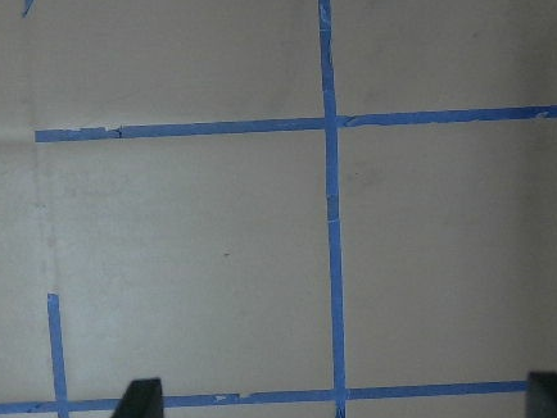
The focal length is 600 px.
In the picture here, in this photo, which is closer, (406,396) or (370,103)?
(370,103)

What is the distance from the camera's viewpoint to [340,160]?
50.8 cm

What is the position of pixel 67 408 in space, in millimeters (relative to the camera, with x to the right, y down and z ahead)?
(-188, 178, 550)

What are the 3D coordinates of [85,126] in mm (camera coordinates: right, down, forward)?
(-164, -71, 510)

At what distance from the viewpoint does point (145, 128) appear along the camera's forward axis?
0.509 meters

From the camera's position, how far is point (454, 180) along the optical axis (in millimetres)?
508

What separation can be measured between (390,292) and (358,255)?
0.144 feet

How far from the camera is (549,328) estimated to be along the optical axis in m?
0.527

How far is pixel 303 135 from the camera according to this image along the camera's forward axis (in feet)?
1.659

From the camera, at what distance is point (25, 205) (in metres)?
0.522

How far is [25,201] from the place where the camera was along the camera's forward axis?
0.522 metres

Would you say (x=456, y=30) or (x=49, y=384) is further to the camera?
(x=49, y=384)

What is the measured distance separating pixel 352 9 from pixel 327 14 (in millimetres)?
21

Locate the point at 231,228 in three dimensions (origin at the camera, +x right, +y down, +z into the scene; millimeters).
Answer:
(-40, 17, 520)

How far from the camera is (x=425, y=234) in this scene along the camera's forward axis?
51.6 cm

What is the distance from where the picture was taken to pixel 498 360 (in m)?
0.533

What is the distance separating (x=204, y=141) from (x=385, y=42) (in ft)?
0.571

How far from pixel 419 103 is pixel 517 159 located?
0.098 metres

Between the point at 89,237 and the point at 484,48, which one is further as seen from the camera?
the point at 89,237

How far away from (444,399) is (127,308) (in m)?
0.292

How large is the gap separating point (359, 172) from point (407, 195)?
0.150 ft
